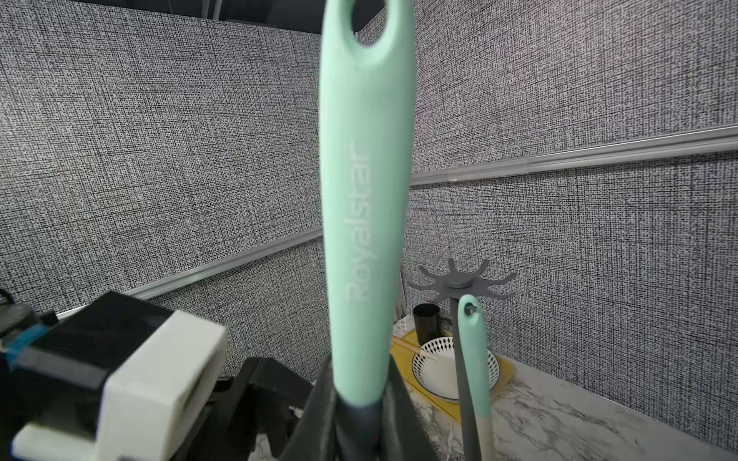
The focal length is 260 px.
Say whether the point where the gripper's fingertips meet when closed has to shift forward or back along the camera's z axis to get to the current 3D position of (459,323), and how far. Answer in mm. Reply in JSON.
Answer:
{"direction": "forward", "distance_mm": 129}

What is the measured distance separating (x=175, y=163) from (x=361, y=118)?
0.746 m

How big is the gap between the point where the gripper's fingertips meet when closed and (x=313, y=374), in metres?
0.857

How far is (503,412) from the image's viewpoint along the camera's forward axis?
56.4 cm

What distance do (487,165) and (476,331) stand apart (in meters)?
0.486

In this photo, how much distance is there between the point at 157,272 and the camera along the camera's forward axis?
61.1cm

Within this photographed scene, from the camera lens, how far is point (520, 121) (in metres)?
0.567

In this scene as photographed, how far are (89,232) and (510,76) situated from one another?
956mm

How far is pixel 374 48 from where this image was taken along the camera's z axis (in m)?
0.042

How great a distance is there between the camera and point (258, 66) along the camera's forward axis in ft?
2.411

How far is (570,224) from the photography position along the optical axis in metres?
0.541

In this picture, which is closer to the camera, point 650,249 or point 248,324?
point 650,249

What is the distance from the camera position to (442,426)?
56.4cm

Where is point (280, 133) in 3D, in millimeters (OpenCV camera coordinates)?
(-236, -253, 771)

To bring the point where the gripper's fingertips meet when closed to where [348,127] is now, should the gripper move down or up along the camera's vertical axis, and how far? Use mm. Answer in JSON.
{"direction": "up", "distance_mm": 66}

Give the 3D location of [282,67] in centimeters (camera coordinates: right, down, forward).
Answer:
(-23.2, -43.7, 77.6)

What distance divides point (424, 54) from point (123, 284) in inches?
36.11

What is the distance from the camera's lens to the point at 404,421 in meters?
0.064

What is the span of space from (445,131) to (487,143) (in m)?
0.125

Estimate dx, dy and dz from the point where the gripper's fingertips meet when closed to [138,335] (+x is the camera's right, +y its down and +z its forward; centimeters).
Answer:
(-7.5, -1.6, -0.8)

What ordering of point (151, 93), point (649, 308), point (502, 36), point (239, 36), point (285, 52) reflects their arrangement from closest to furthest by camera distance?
point (649, 308)
point (502, 36)
point (151, 93)
point (239, 36)
point (285, 52)

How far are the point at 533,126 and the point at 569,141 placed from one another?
7.4 centimetres

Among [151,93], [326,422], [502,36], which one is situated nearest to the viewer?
[326,422]

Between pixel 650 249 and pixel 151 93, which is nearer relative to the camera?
pixel 650 249

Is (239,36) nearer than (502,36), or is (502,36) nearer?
(502,36)

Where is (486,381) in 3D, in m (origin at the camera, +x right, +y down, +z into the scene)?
(0.116, 0.135, 0.236)

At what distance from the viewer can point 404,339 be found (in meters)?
0.861
